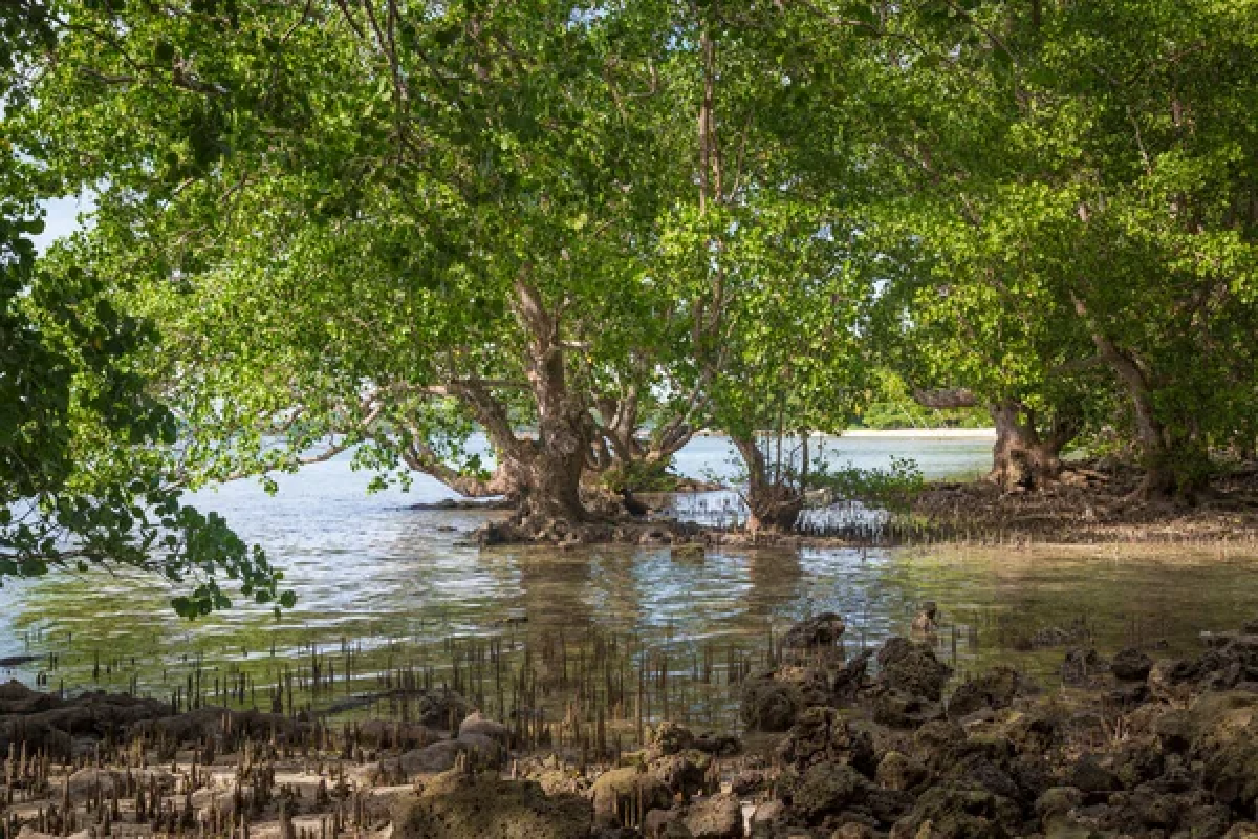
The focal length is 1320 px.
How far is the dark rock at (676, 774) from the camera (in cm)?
866.4
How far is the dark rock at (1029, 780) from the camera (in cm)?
830.5
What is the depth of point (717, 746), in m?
10.016
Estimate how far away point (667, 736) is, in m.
9.453
